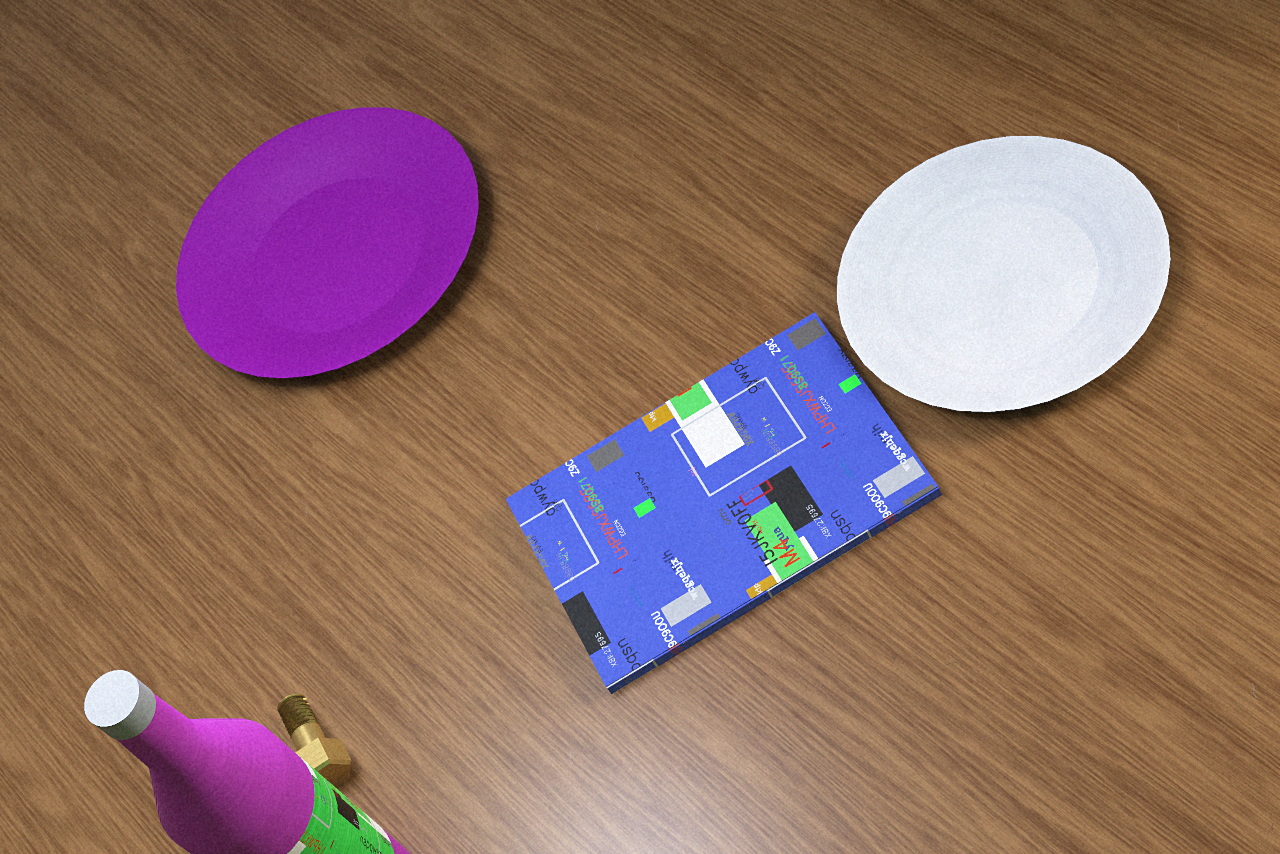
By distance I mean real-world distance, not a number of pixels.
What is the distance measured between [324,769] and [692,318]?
15.23 inches

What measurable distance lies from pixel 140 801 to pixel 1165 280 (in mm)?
731

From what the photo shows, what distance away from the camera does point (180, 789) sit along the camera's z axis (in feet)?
3.55

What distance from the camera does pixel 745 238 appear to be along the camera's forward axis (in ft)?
4.74

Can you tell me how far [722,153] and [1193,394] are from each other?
0.39 meters

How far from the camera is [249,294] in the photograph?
61.21 inches

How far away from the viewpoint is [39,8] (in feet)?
5.94

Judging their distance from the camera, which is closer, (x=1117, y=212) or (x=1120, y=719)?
(x=1120, y=719)

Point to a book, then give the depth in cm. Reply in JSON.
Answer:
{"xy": [719, 501], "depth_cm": 133.0}

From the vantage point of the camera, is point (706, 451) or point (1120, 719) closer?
point (1120, 719)

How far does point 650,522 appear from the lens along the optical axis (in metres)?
1.34

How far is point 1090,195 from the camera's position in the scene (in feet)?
4.47

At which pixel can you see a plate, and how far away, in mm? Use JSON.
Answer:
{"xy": [327, 242], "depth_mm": 1558}

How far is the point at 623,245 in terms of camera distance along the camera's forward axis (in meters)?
1.48

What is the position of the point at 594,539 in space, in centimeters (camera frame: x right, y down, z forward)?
(-2.9, 7.2, 134.5)

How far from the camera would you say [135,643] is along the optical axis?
1428mm

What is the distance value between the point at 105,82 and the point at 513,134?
393 mm

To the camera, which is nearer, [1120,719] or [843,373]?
[1120,719]

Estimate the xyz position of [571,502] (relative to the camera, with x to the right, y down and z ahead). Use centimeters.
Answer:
(-4.4, 4.9, 136.5)
